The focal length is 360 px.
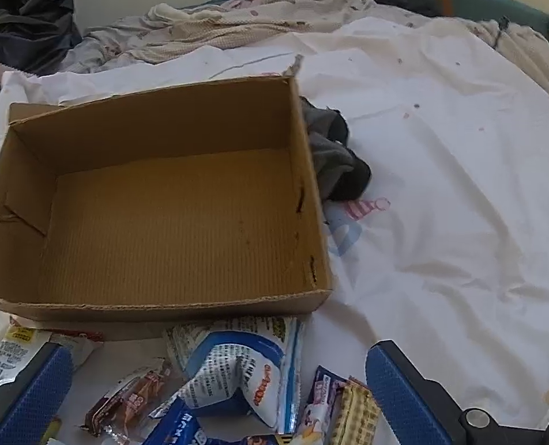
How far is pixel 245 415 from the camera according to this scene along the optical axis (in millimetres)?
221

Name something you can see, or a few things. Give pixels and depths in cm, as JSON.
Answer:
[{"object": "empty brown cardboard box", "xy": [154, 218], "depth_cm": 33.8}, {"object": "dark grey cloth", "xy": [335, 155], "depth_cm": 36.0}, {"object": "checked wafer bar", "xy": [350, 442], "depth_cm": 19.4}]

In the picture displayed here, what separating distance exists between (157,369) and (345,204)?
25.5cm

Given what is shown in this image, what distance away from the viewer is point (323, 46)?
758 millimetres

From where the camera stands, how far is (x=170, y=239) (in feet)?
1.076

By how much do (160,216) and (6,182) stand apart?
0.525 ft

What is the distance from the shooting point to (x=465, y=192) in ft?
1.166

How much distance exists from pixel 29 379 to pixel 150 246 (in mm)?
258

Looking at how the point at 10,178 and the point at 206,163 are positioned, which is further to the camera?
the point at 206,163

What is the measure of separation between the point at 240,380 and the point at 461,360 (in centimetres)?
17.3

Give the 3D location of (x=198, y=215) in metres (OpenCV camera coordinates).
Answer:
(-0.074, -0.007, 0.339)

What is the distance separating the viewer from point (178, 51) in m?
0.865

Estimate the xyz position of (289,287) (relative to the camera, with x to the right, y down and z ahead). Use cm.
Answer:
(1.4, 5.6, 30.7)

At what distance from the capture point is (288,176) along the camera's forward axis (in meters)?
0.358

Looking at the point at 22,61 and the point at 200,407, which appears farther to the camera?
the point at 22,61

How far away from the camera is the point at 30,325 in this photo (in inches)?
9.86

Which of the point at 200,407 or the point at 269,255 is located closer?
the point at 200,407

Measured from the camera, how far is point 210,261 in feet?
1.044
